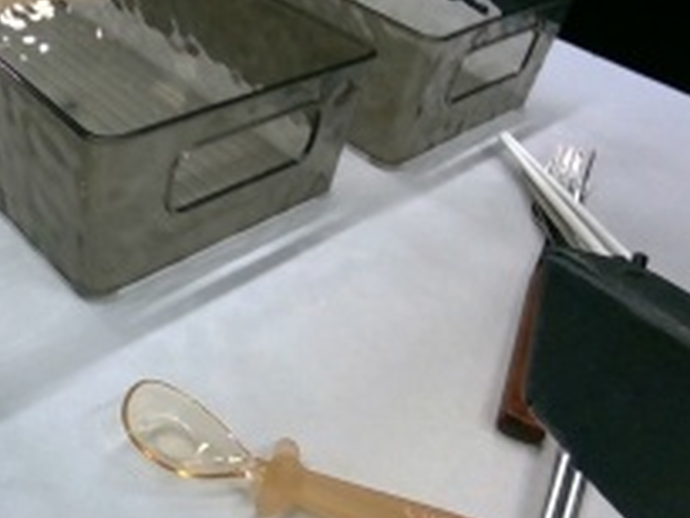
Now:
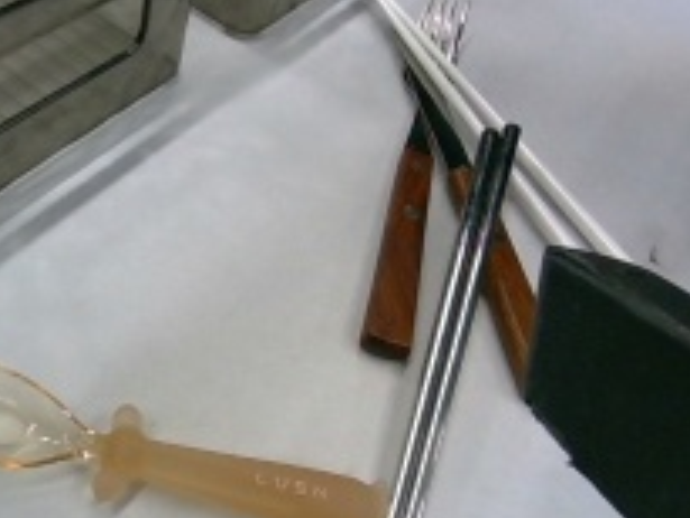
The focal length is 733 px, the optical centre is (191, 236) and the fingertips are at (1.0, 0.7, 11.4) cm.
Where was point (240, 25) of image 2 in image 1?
[384, 156]
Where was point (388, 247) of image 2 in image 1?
[523, 344]
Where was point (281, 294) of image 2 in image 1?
[421, 374]
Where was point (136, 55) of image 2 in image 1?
[301, 165]
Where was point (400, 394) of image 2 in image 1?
[536, 473]
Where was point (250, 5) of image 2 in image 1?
[395, 140]
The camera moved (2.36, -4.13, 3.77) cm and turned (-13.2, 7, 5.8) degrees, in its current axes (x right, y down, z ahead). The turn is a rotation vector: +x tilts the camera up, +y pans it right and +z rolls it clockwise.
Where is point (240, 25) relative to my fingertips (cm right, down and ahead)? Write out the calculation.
Same point in image 1: (384, 156)
Lens distortion: small
With the camera's turn undone = (384, 156) rotated by (13.2, -7, -5.8) degrees = (281, -34)
Shift in y = -34 - 25 = -59 px
Pixels from centre = -34 - 236 = -270 px
Depth = (focal length · move down - pixels from centre · move ahead) / shift = (733 · (-4.13) - (-270) · 3.77) / (-59) = (-3027.29 - (-1017.9)) / (-59) = -2009.39 / (-59) = 34.1 cm
Right of the camera = (x - centre x) · depth / focal length = (240 - 191) · 34.1 / 733 = 2.3 cm
Down from the camera = (y - centre y) · depth / focal length = (25 - 236) · 34.1 / 733 = -9.8 cm
From the fingertips = (right, down, depth) - fingertips = (2.3, -9.8, 34.1) - (1.0, 0.7, 11.4) = (1.3, -10.5, 22.7) cm
If I closed now, would that point be between the fingertips? no
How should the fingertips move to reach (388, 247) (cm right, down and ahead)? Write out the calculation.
Same point in image 1: (523, 344)
Lens distortion: small
With the camera's turn undone = (523, 344) rotated by (13.2, -7, -5.8) degrees = (420, 145)
Shift in y = 145 - 247 = -102 px
Pixels from centre = 145 - 236 = -91 px
Depth = (focal length · move down - pixels from centre · move ahead) / shift = (733 · (-4.13) - (-91) · 3.77) / (-102) = (-3027.29 - (-343.07)) / (-102) = -2684.22 / (-102) = 26.3 cm
Right of the camera = (x - centre x) · depth / focal length = (388 - 191) · 26.3 / 733 = 7.1 cm
Down from the camera = (y - centre y) · depth / focal length = (247 - 236) · 26.3 / 733 = 0.4 cm
From the fingertips = (right, down, depth) - fingertips = (7.1, 0.4, 26.3) - (1.0, 0.7, 11.4) = (6.1, -0.3, 14.9) cm
If I closed now, would that point be between the fingertips? no
